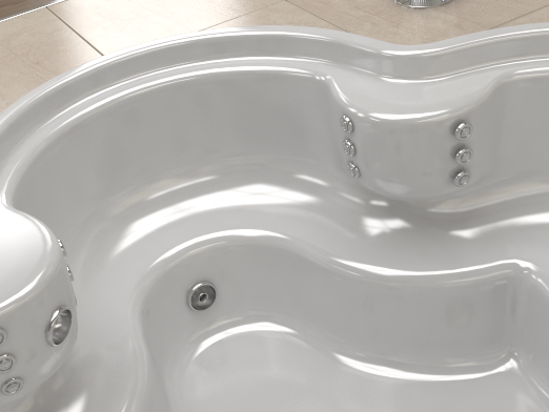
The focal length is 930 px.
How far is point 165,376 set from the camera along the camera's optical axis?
7.22 feet

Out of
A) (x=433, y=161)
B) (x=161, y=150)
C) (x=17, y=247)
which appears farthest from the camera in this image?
(x=161, y=150)

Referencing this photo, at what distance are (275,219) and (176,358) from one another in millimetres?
412

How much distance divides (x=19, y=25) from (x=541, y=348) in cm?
155

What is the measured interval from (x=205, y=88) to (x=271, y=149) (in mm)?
233

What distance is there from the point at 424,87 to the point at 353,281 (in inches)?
18.0

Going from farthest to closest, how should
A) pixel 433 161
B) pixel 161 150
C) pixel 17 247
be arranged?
pixel 161 150 → pixel 433 161 → pixel 17 247

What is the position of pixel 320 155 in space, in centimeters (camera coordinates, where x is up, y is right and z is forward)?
(12, 11, 229)

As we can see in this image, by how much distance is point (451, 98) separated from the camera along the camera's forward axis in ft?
6.52

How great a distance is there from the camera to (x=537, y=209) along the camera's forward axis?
2.18 m

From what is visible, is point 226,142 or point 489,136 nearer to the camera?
point 489,136

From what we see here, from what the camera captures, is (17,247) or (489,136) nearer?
(17,247)

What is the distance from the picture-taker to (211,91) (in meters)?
2.26

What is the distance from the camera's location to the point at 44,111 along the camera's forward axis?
2100 millimetres

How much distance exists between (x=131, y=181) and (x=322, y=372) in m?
0.65

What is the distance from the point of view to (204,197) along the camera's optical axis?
2362mm

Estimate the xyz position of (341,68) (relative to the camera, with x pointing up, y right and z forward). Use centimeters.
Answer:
(32, 15, 215)

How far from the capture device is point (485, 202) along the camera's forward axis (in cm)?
218

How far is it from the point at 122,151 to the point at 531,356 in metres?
1.04

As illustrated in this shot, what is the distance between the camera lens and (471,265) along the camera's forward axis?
2083 millimetres

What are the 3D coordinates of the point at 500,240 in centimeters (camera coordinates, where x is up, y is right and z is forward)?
(-7, 50, 214)

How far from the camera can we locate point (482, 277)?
207 centimetres

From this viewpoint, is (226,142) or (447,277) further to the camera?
(226,142)
